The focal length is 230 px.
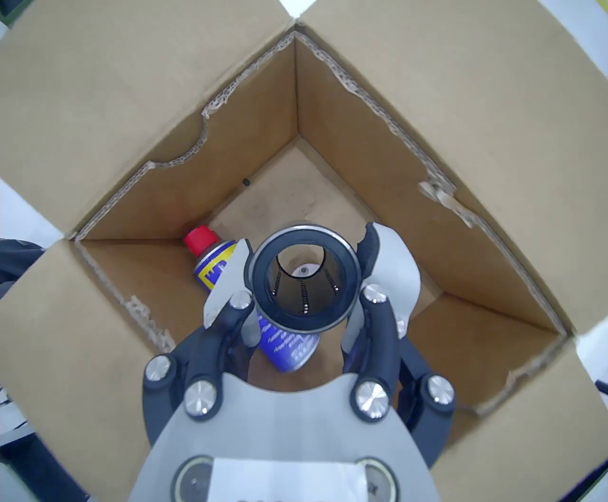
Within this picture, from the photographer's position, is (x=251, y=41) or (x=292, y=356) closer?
(x=251, y=41)

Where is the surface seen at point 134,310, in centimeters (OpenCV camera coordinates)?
(-11.7, 4.8, 16.2)

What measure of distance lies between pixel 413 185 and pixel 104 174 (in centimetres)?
23.0

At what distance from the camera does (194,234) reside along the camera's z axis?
0.861ft

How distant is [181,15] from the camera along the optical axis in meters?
0.144

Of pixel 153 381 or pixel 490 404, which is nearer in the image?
pixel 153 381

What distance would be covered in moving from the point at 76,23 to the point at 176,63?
0.262 ft

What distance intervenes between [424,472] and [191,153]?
8.34 inches

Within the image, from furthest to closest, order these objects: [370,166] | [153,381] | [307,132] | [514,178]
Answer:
[307,132] > [370,166] > [514,178] > [153,381]

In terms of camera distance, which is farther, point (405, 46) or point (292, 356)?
point (292, 356)

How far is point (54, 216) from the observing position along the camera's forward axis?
155 mm

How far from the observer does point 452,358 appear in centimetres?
21.1

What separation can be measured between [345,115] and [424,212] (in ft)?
0.359

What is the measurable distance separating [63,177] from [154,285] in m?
0.104

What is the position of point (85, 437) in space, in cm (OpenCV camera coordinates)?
(-15.2, 14.0, 14.8)

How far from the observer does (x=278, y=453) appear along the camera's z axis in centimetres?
4.7

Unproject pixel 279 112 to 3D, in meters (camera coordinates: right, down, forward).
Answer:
(-0.016, -0.127, 0.217)

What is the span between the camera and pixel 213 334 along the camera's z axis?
7.7 cm

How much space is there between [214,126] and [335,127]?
0.366 ft

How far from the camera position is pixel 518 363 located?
0.161m

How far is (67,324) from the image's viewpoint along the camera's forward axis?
151 millimetres

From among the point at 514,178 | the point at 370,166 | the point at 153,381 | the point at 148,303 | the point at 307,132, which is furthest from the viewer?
the point at 307,132

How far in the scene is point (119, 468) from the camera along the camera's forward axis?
14.8cm
